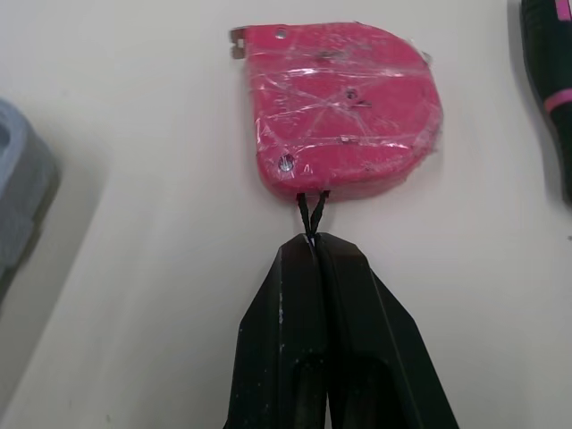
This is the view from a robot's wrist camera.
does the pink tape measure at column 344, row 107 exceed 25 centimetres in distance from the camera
No.
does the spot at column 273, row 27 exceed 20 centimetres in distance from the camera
No.
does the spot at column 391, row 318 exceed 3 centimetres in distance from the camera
Yes.
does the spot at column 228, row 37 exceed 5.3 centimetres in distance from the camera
Yes.
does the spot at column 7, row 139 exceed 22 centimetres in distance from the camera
No.
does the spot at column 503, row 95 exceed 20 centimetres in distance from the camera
No.
